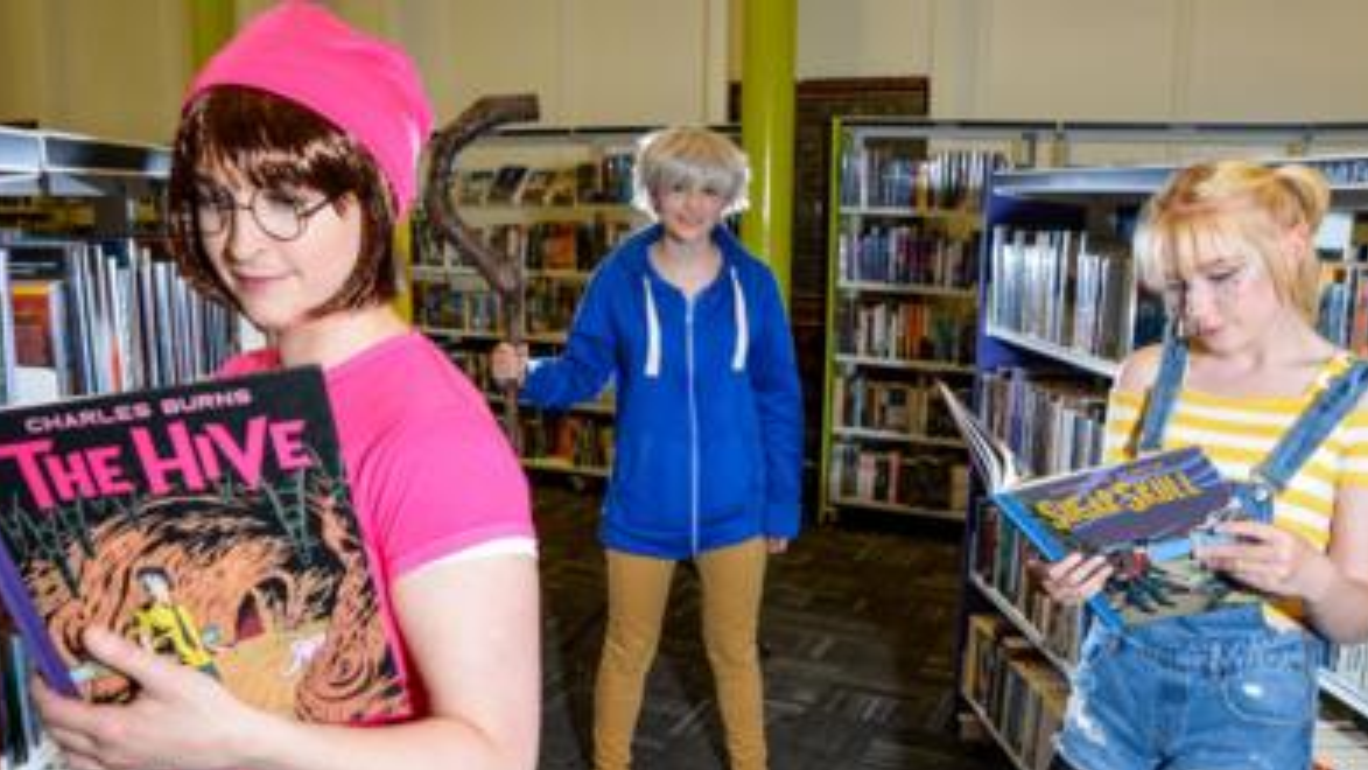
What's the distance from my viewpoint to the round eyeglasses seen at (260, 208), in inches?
58.4 in.

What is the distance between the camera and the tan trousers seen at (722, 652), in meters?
3.427 m.

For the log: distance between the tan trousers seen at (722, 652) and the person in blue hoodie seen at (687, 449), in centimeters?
48.1 cm.

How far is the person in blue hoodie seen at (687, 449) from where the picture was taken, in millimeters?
3267 mm.

